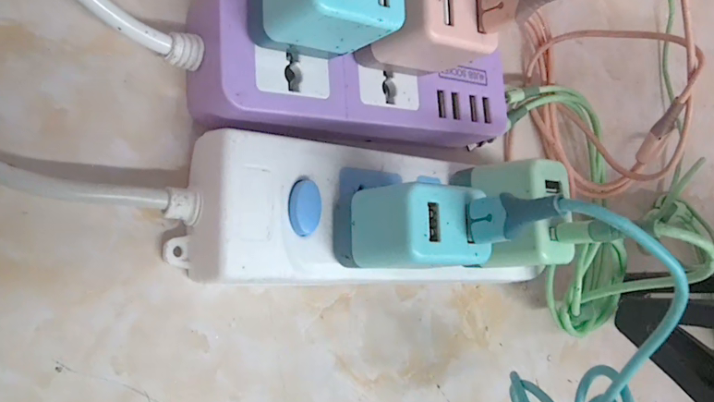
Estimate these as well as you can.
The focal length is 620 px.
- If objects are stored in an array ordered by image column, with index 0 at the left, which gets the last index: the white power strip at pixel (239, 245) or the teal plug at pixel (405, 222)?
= the teal plug
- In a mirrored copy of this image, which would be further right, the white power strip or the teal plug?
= the white power strip
